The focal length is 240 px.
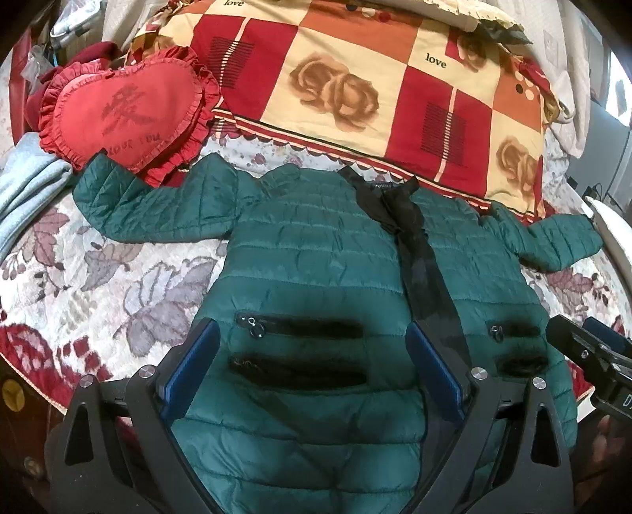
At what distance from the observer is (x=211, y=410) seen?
0.151 meters

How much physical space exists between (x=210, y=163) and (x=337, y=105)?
293mm

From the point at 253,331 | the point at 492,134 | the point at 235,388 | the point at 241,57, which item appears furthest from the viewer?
the point at 492,134

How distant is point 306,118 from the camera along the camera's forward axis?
0.448 m

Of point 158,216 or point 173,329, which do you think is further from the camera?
point 158,216

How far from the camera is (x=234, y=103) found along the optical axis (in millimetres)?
424

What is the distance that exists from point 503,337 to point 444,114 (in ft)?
1.653

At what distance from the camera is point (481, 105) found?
0.420 meters

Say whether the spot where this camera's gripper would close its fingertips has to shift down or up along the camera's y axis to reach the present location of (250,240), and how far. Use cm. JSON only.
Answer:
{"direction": "up", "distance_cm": 5.7}

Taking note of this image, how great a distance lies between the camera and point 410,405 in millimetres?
152

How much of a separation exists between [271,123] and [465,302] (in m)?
0.471

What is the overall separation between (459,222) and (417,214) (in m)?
0.091

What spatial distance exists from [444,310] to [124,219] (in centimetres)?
49.9

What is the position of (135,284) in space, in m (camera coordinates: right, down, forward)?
(-0.229, 0.032, 0.253)

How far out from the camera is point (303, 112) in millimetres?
445

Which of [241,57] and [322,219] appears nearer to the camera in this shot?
[322,219]

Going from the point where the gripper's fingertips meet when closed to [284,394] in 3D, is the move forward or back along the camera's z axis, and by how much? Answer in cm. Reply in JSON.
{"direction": "forward", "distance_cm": 3.4}

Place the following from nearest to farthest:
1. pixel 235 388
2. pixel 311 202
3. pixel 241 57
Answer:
pixel 235 388 < pixel 311 202 < pixel 241 57

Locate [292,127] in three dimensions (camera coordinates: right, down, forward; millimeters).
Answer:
(-42, -272, 452)

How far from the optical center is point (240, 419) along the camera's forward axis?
14.9cm

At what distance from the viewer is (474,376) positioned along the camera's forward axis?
65 mm

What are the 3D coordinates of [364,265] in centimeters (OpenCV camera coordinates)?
(5.5, 0.7, 25.8)

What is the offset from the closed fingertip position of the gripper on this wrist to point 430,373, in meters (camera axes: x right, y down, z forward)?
(0.048, 0.011, -0.048)

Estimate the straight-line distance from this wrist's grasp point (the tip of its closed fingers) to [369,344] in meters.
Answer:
0.087

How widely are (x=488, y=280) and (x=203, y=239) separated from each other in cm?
38.7

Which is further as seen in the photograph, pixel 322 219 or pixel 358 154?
pixel 358 154

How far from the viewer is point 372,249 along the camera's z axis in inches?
11.03
